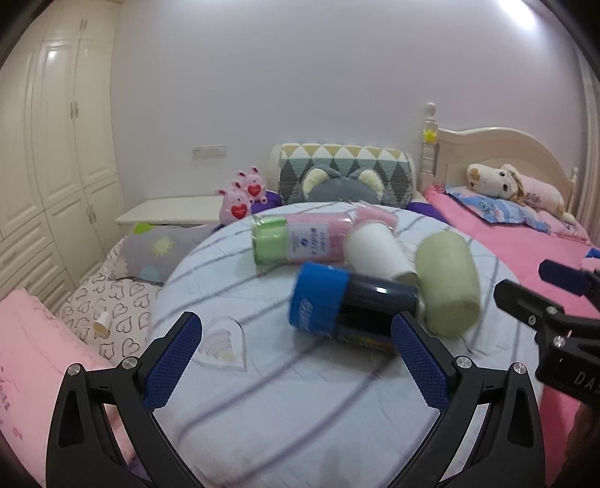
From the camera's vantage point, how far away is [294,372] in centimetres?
17.1

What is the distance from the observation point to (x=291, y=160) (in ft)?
3.531

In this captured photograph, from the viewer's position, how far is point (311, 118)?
1108 millimetres

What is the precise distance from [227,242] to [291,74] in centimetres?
110.9

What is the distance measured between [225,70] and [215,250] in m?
1.243

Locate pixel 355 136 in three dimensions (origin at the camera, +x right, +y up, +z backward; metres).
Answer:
(0.324, 0.590, -1.120)

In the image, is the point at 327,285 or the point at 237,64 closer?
the point at 327,285

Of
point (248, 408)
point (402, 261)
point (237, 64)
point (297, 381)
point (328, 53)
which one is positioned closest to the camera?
point (248, 408)

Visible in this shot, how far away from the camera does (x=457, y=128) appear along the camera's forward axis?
3.138 feet

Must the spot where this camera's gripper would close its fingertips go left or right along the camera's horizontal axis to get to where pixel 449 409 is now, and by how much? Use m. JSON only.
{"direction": "right", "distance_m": 0.044}

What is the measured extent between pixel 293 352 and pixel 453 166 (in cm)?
135.7

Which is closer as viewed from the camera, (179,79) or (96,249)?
(179,79)

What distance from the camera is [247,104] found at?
1.109 m

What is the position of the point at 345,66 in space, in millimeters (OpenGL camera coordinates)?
(264, 942, -923)

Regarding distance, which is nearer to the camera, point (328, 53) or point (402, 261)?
point (402, 261)

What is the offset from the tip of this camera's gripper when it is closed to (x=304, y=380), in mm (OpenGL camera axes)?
(8, -74, -34)

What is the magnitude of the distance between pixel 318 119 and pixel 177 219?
3.057ft

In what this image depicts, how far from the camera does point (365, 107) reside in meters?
1.024

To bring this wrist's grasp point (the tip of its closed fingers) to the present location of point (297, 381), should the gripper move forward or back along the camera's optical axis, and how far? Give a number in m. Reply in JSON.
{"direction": "forward", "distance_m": 0.034}

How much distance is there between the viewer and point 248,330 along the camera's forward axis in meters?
0.212

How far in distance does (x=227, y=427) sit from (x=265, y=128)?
4.324 ft

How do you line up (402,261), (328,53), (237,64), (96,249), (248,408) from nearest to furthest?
(248,408), (402,261), (328,53), (237,64), (96,249)

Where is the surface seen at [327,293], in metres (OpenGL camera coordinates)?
(0.026, -0.038, -0.183)

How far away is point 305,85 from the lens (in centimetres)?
101.5

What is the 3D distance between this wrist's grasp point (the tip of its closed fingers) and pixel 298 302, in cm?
5.9

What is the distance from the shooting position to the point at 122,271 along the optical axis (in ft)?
3.066

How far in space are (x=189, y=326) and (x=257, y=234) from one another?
0.645 feet
